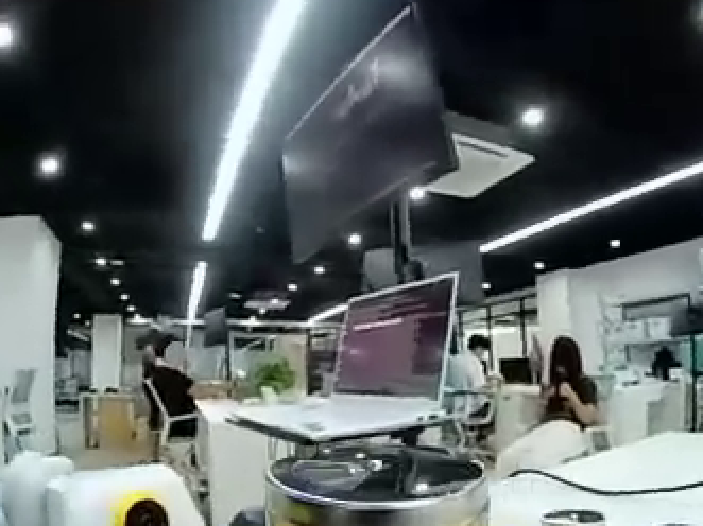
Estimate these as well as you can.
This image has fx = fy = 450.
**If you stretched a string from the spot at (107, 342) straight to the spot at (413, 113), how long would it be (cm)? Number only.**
635.3

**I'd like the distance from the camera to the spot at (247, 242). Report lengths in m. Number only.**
5.562

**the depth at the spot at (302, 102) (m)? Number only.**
3.127

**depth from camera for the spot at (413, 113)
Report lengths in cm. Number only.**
71.6

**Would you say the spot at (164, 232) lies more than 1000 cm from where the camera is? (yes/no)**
No.

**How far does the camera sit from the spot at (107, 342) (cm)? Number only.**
575.3

